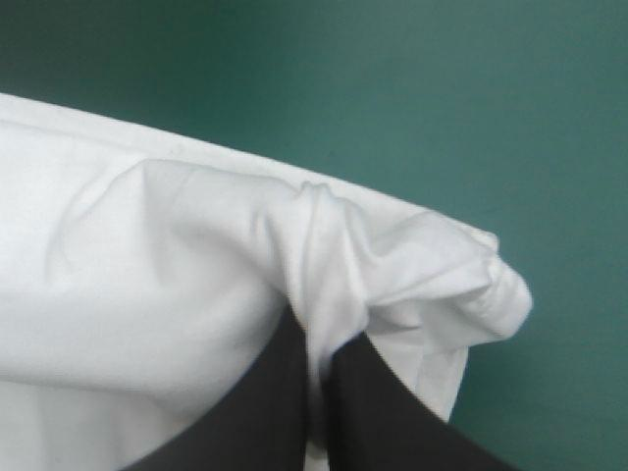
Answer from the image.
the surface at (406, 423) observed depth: 71 millimeters
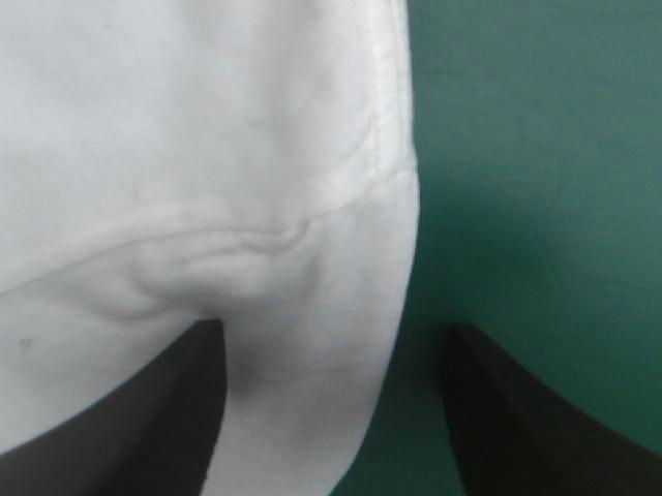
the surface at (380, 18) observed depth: 92 millimeters
